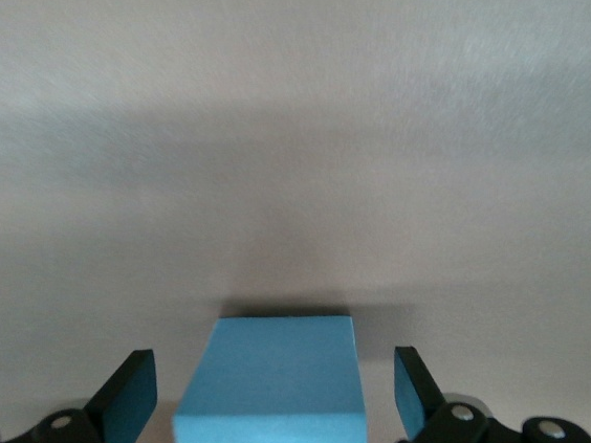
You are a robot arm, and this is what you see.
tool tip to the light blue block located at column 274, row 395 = 3.8 centimeters
